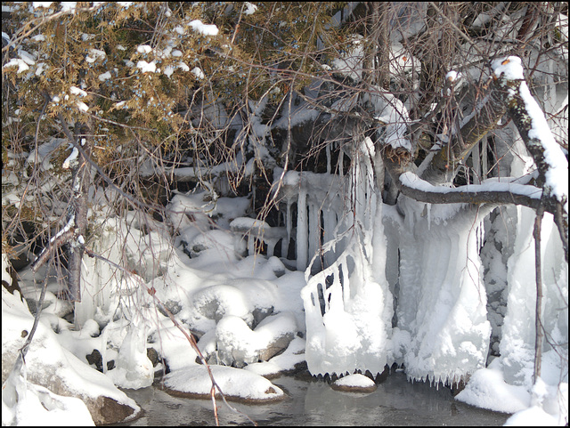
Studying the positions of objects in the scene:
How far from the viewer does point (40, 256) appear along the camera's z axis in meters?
5.82

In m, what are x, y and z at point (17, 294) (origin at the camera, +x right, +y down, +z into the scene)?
(-3.17, 0.95, 6.82)

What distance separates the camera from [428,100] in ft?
22.5

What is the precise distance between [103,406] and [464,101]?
5477 mm

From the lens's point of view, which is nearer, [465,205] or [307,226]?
[465,205]

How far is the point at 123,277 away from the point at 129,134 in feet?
5.31

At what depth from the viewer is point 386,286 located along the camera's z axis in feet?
24.1

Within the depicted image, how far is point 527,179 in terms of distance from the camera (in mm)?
5332

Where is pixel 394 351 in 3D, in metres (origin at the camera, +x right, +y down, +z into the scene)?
(1.41, 1.78, 7.45)

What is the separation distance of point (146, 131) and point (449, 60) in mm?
3186

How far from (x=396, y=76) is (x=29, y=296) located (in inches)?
225

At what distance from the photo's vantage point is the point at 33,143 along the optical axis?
273 inches

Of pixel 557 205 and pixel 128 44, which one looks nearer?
pixel 557 205

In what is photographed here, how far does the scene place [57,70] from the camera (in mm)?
5547

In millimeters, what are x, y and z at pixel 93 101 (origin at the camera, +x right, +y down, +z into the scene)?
(-2000, -1169, 6008)

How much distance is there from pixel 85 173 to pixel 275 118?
3.98 metres

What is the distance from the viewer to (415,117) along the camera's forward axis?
254 inches

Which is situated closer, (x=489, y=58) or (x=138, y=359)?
(x=489, y=58)

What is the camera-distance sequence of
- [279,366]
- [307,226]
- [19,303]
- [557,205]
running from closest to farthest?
[557,205] → [19,303] → [279,366] → [307,226]

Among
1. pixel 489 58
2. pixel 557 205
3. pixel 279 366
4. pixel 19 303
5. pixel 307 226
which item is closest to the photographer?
pixel 557 205

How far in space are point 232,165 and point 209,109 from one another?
43.6 inches

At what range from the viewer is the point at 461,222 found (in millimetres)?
6426

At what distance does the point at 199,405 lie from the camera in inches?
253
